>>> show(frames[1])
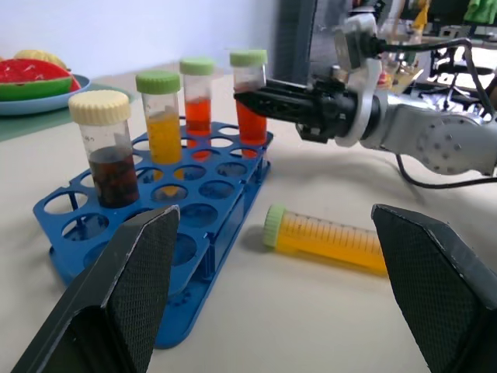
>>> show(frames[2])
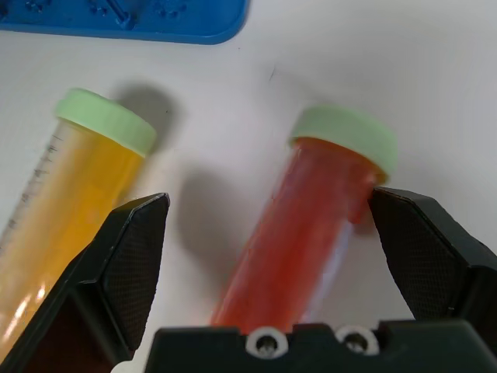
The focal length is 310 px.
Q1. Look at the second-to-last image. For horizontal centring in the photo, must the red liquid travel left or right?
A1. right

